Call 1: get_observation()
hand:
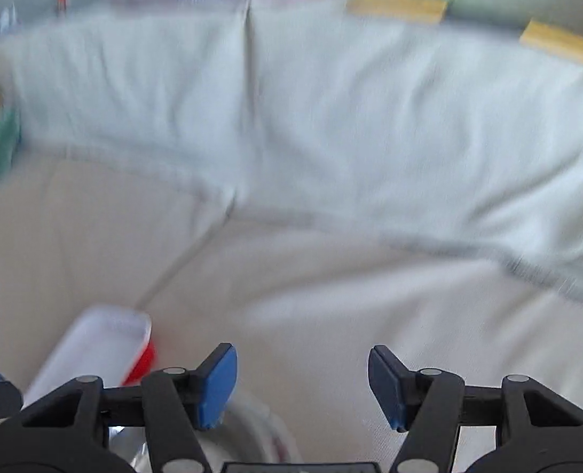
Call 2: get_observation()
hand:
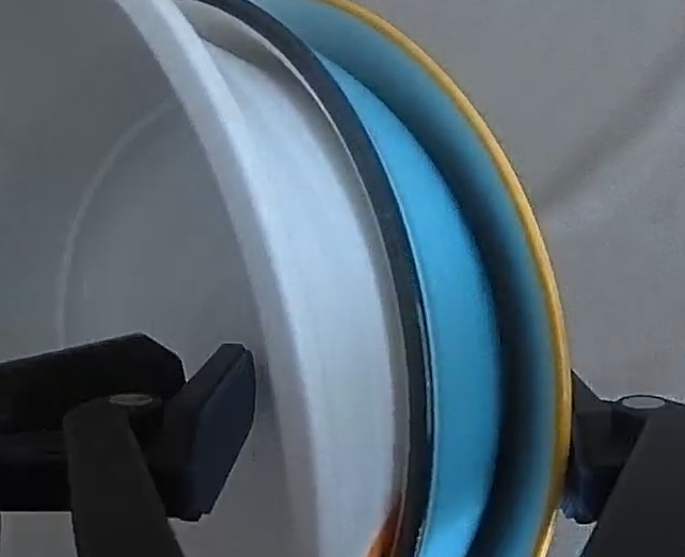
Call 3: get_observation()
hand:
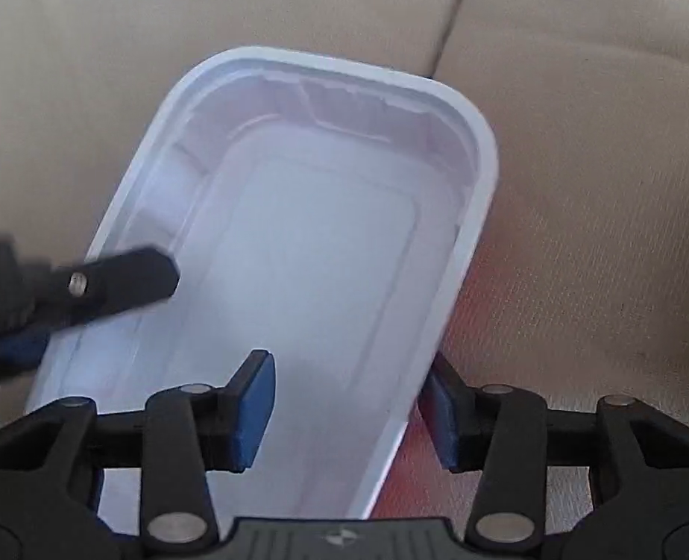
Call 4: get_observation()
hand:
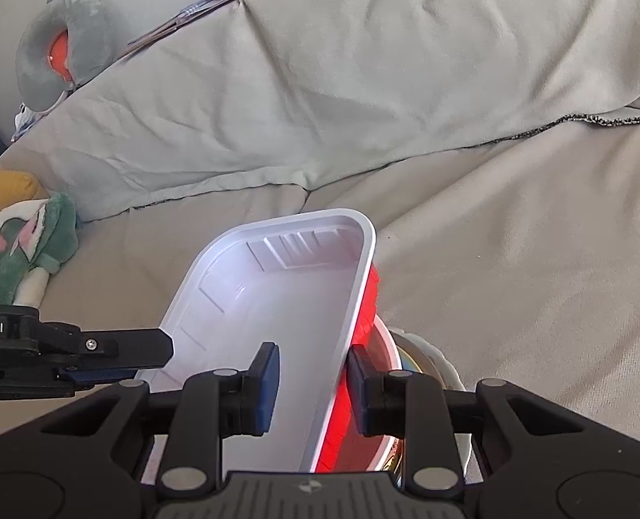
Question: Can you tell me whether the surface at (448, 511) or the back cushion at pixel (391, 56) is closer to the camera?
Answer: The surface at (448, 511) is in front.

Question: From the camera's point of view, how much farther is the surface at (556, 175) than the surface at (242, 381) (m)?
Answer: 0.286m more distance.

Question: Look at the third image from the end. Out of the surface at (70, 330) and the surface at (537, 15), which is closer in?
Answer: The surface at (70, 330) is closer.

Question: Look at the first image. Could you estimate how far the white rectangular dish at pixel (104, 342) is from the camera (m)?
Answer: Maybe 0.397m.

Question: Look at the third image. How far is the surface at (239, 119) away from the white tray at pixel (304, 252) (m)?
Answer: It's about 0.047m.

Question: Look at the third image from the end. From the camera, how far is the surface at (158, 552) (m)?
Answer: Approximately 0.066m.

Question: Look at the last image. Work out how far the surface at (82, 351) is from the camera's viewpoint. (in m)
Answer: Estimated at 0.163m.

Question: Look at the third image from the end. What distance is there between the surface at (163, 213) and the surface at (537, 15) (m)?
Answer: roughly 0.191m

